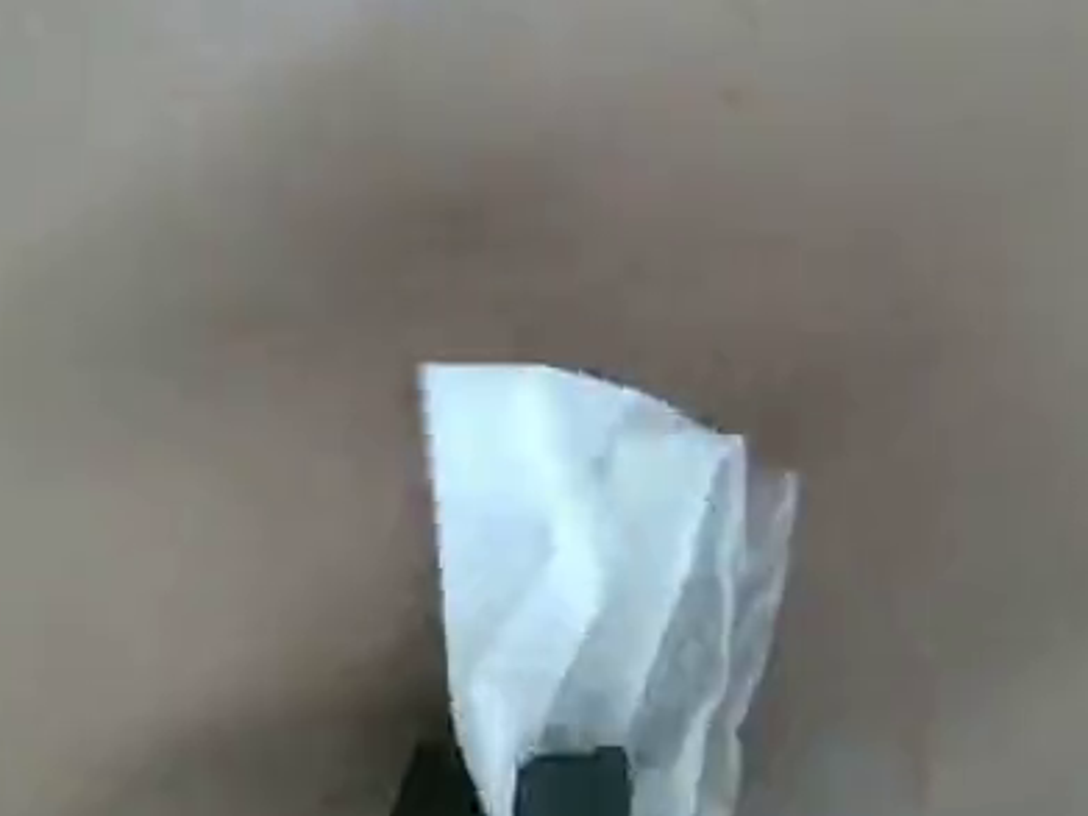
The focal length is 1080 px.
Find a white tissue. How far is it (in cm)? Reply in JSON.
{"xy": [613, 533], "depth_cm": 15.3}
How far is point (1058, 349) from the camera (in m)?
0.153
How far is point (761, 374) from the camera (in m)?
0.152
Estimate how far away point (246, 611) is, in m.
0.161
